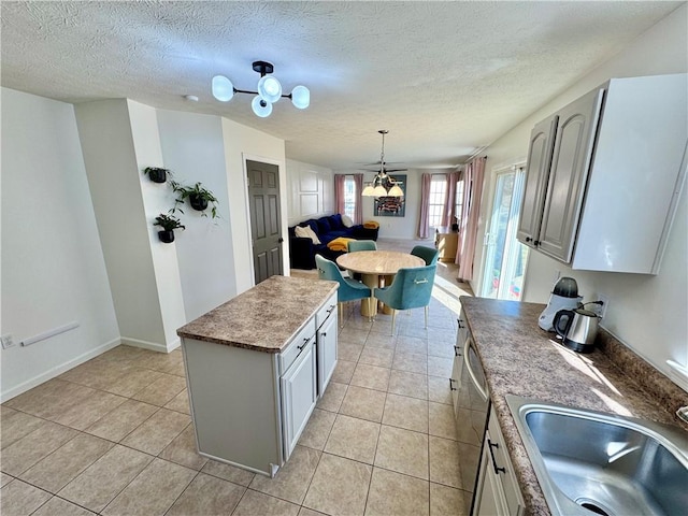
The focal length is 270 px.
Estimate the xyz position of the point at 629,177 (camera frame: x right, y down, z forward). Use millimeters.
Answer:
(1124, -315, 1070)

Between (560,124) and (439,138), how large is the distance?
8.46 feet

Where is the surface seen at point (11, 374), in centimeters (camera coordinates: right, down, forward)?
(-261, 92, 213)

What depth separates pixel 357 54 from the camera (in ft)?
4.91

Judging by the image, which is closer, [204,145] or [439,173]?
[204,145]

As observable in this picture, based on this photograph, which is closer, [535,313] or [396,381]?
[535,313]

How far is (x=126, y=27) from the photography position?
1.27 meters

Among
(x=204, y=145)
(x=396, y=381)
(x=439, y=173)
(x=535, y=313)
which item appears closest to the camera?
(x=535, y=313)

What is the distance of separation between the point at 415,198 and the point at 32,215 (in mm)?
8218

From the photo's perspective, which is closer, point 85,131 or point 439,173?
point 85,131

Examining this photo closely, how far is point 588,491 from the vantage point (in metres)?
0.92

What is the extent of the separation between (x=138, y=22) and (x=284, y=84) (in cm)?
87

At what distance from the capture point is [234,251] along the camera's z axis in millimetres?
3088

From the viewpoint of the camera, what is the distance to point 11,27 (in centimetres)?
126

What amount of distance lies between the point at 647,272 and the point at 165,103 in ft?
11.2

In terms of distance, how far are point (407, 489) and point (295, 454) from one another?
0.69m

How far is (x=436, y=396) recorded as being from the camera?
2.17 metres

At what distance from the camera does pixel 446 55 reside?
150 cm

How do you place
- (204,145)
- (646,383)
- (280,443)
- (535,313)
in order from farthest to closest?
(204,145), (535,313), (280,443), (646,383)

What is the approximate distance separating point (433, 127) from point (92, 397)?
4.10 m

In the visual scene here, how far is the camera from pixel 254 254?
3475 millimetres

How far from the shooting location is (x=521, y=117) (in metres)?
2.70

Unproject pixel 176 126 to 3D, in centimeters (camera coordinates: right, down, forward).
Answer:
(-162, -127, 263)
